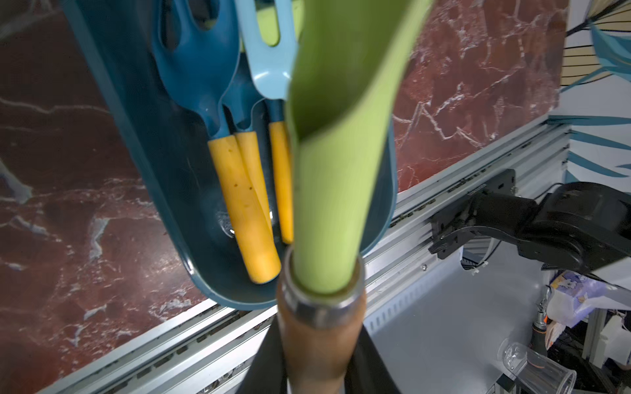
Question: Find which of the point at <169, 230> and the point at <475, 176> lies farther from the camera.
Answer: The point at <475, 176>

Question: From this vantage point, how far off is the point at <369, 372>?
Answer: Roughly 0.061 metres

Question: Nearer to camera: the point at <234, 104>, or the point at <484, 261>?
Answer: The point at <234, 104>

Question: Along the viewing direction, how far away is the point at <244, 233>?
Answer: Roughly 0.153 metres

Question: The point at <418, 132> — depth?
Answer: Roughly 0.280 metres

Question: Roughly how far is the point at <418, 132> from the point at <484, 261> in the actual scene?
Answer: Roughly 0.284 metres

